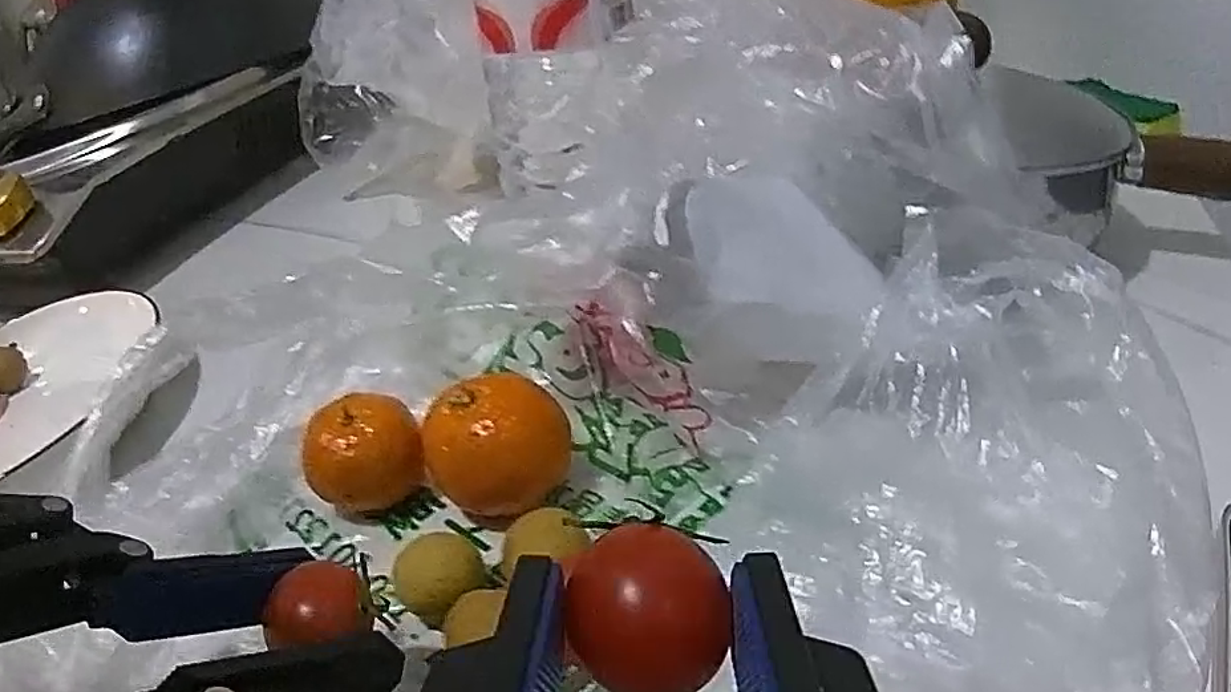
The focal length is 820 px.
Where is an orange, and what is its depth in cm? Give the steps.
Pixel: (364, 461)
Edge pixels: (353, 393), (368, 512)
Apparent size = sqrt((368 - 353)**2 + (512 - 393)**2) = 120 px
Real size ~ 3.7 cm
Depth = focal length * real size / apparent size = 820 * 3.7 / 120 = 25.3 cm
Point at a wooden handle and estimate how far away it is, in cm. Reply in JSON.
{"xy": [1205, 168], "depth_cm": 30.4}
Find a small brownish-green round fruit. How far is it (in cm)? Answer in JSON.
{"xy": [438, 563], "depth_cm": 20.5}
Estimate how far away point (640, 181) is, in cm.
24.7
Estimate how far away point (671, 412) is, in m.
0.249
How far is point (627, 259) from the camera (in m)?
0.237
